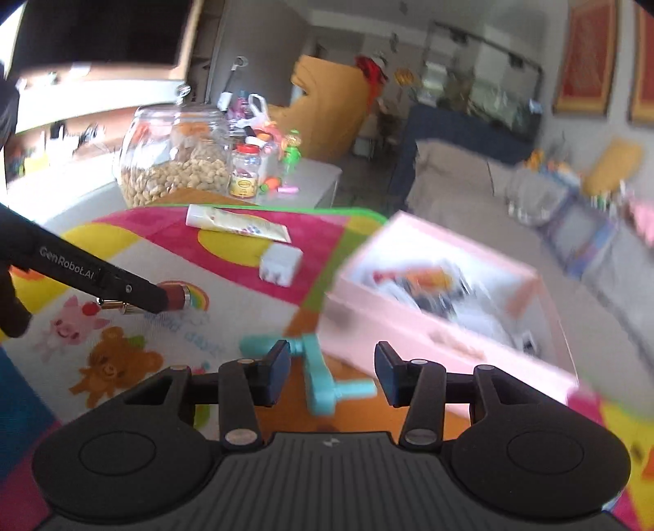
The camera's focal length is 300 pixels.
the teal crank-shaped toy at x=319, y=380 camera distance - 0.6 feet
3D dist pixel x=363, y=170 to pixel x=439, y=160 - 5.3 feet
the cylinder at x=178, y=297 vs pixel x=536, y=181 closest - The cylinder at x=178, y=297
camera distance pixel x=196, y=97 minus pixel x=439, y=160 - 2.1 feet
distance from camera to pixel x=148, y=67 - 5.6 feet
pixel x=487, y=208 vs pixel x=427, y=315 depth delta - 3.3 feet
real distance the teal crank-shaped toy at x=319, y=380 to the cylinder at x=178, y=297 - 0.4 feet
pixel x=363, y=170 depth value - 11.0 feet
